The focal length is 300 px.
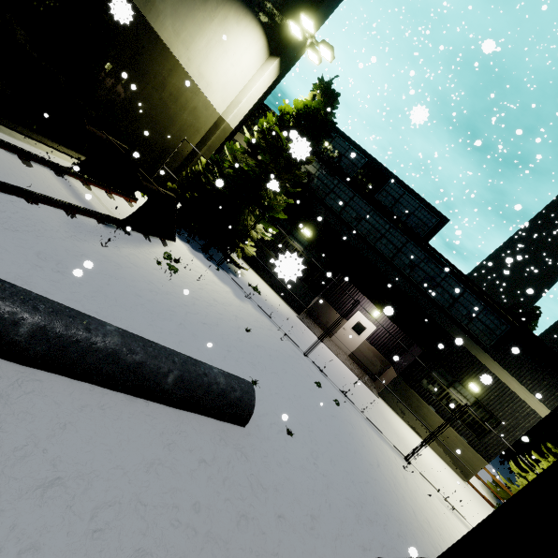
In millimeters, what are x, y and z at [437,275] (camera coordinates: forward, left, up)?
(15804, -8481, 167)

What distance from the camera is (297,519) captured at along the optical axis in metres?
4.93

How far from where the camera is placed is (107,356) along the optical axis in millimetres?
4197

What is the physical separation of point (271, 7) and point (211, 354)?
1428 cm

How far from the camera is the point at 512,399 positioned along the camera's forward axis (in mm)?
14786

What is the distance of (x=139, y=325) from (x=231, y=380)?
6.91 feet

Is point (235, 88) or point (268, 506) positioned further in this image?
point (235, 88)

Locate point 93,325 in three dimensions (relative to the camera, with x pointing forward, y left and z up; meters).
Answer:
(4.26, 2.60, -0.65)

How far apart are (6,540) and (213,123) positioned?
15956mm

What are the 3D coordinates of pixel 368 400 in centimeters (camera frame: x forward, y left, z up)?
(1408, -423, -572)

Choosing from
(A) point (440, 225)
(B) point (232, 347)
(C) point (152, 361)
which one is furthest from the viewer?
(A) point (440, 225)

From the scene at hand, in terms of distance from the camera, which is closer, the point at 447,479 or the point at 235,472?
the point at 235,472

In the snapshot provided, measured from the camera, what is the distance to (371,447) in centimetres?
969

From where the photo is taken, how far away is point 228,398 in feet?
18.0

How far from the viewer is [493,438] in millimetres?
14956

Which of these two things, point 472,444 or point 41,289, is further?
point 472,444

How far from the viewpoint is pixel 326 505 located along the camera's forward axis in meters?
5.75

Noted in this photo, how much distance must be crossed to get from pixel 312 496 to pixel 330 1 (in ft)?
62.7

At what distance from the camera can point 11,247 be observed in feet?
16.6

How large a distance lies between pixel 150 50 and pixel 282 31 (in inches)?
270

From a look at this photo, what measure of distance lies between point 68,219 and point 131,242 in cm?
178

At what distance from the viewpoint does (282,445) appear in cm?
624

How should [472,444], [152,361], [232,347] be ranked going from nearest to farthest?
[152,361]
[232,347]
[472,444]
